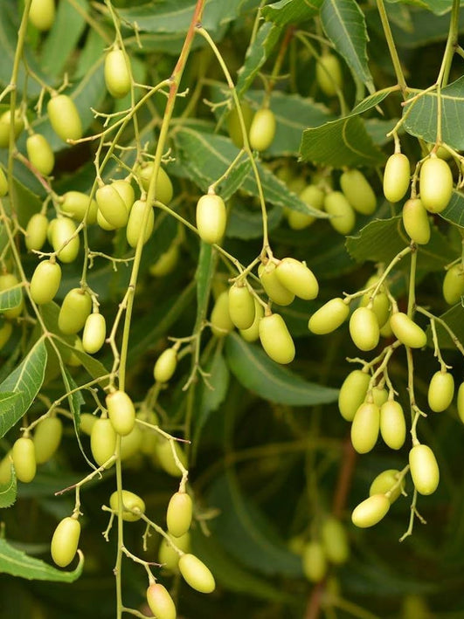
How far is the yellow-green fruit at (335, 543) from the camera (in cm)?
119.1
